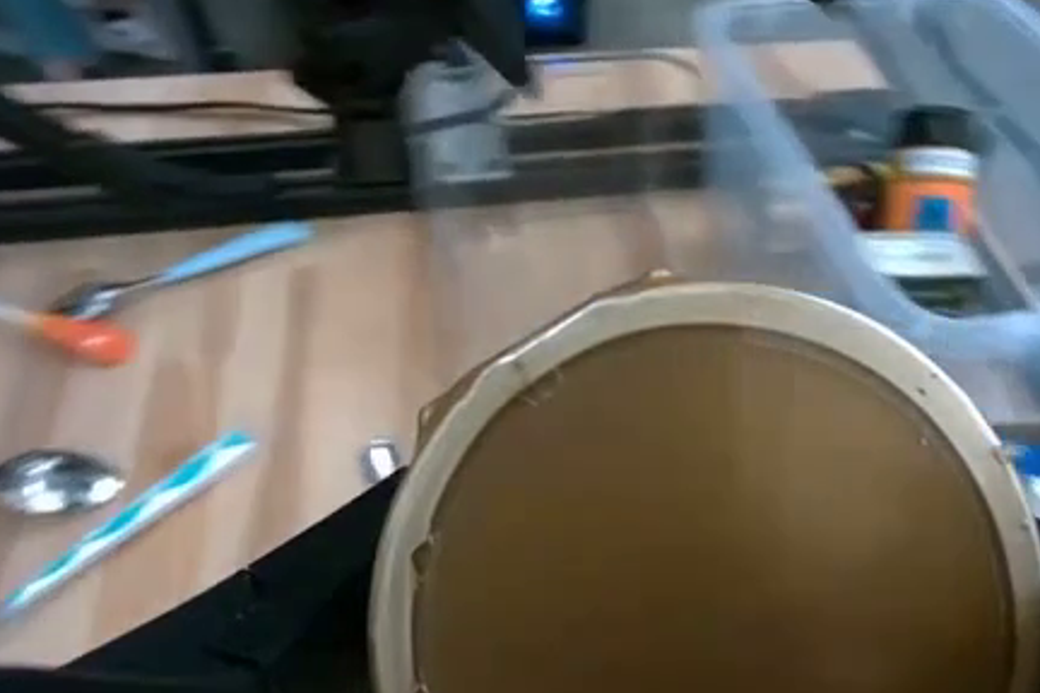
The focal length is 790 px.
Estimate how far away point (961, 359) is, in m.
0.282
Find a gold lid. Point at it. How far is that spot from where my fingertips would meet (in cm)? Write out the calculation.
Where the fingertips would meet: pixel (673, 504), depth ≈ 10.9 cm
Gold lid: pixel (711, 581), depth ≈ 6.9 cm
Forward = object depth - fingertip depth = 6.9 - 10.9 = -4.0 cm
Right of the fingertips ≈ -0.1 cm
Down from the fingertips ≈ 0.0 cm
Total distance = sqrt(forward^2 + right^2 + down^2) = sqrt((-4.0)^2 + (-0.1)^2 + 0.0^2) = 4.0 cm
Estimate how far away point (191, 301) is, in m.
0.468
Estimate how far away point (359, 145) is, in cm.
48.4
